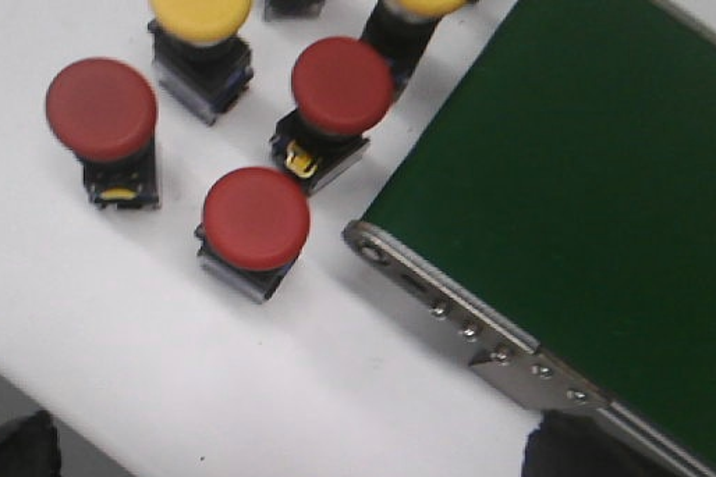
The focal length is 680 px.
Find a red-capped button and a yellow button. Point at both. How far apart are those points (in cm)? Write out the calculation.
Red-capped button: pixel (343, 89), depth ~ 24.9 cm
Yellow button: pixel (198, 27), depth ~ 24.8 cm
Offset in the image plane ~ 5.7 cm
Depth offset = 24.9 - 24.8 = 0.1 cm
Total distance = sqrt(offset in the image plane**2 + depth offset**2) = sqrt(5.7**2 + 0.1**2) = 5.7 cm
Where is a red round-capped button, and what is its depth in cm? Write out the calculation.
Location: (102, 103)
Opposite edges: (46, 110), (156, 110)
Size in the image = 156 - 46 = 110 px
Real size ~ 3.7 cm
Distance = focal length * real size / size in the image = 680 * 3.7 / 110 = 22.9 cm
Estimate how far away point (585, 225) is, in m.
0.257
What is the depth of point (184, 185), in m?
0.313
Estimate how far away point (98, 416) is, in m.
0.290
